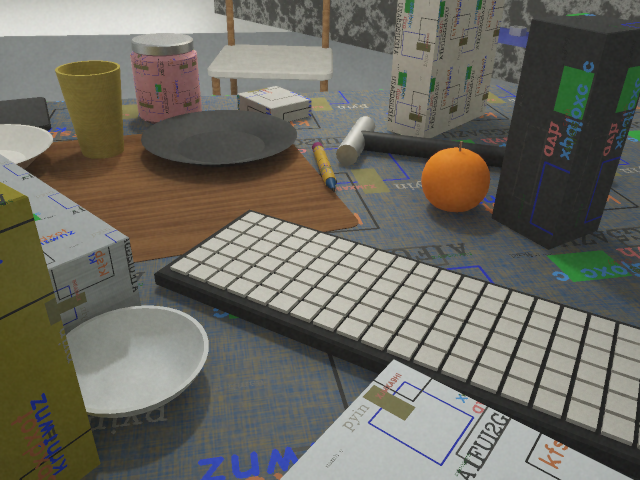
- What's the as-the-crow-flies distance from the cup @ (94, 105) to the jar @ (165, 76)?
- 5.4 inches
- Along the viewing direction, how far away is the box @ (276, 103)?
- 31.5 inches
- depth from camera for the jar @ (165, 76)
- 29.6 inches
- how far away is the cup @ (94, 105) from the camera in this shot
- 25.3 inches
- Estimate how far pixel (202, 48) lies from the keyboard @ (428, 328) in the physical scene.
- 167.8 inches
- What's the range from the camera to the keyboard @ (428, 328)?
- 15.7 inches
- What's the depth to pixel (524, 276)?
- 19.1 inches
